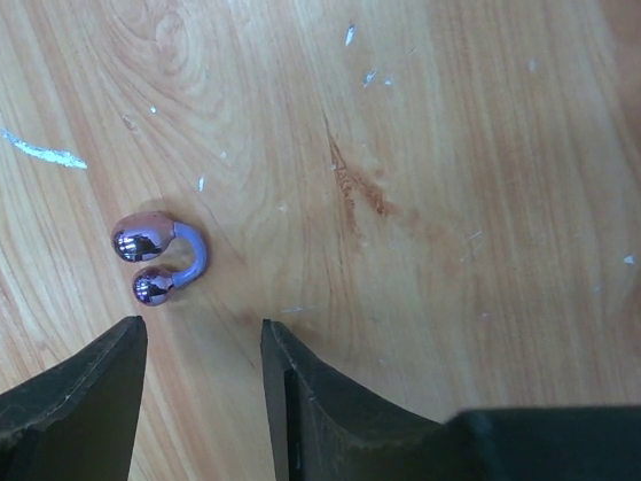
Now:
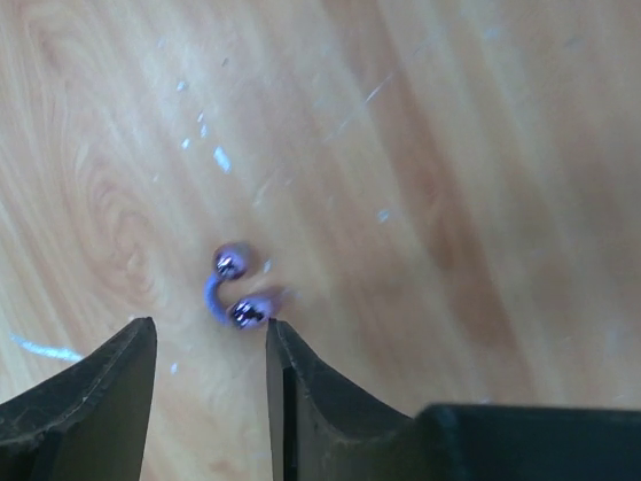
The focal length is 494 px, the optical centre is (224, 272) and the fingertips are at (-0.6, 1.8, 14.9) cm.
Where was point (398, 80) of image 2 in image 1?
out of view
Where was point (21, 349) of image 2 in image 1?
[14, 149]
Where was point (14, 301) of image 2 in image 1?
[8, 82]
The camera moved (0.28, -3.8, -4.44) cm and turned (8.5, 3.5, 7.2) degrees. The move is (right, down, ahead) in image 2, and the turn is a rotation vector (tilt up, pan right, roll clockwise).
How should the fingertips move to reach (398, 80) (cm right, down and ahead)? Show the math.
Match in image 1: out of view, so can't triangulate
Depth by eye: about 14.2 cm
Right of the camera = (x - centre x) * depth / focal length = (398 - 224) * 14.2 / 494 = 5.0 cm
Down from the camera = (y - centre y) * depth / focal length = (80 - 272) * 14.2 / 494 = -5.5 cm
Offset = (right, down, depth) - fingertips = (5.0, -5.5, 14.2) - (-0.6, 1.8, 14.9) = (5.6, -7.3, -0.7) cm
Is that point where the fingertips would close? no
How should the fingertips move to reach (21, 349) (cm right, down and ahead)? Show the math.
Match in image 1: (14, 149)
Lens distortion: small
With the camera's turn undone = (14, 149) rotated by (-8.5, -3.5, -7.2) degrees = (-27, 251)
Shift in y = 251 - 349 = -98 px
Pixels from centre = 251 - 272 = -21 px
Depth = (focal length * move down - pixels from centre * move ahead) / shift = (494 * (-3.8) - (-21) * (-4.44)) / (-98) = (-1877.2 - 93.24) / (-98) = -1970.44 / (-98) = 20.1 cm
Right of the camera = (x - centre x) * depth / focal length = (21 - 224) * 20.1 / 494 = -8.3 cm
Down from the camera = (y - centre y) * depth / focal length = (349 - 272) * 20.1 / 494 = 3.1 cm
Offset = (right, down, depth) - fingertips = (-8.3, 3.1, 20.1) - (-0.6, 1.8, 14.9) = (-7.7, 1.3, 5.2) cm
Is that point where the fingertips would close? no
